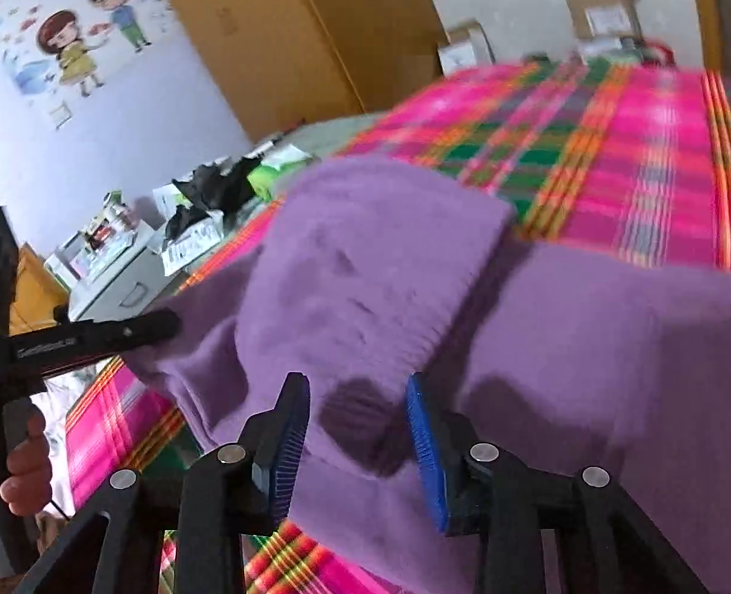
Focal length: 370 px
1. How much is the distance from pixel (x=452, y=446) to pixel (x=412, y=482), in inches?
2 inches
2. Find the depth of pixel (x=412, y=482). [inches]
That's 5 inches.
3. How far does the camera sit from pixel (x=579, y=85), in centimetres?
Close to 33 centimetres.
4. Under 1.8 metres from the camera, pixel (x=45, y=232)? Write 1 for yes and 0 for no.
1
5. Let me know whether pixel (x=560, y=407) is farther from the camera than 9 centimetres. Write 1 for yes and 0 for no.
1
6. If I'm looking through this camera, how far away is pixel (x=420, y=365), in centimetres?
Roughly 15 centimetres from the viewpoint.
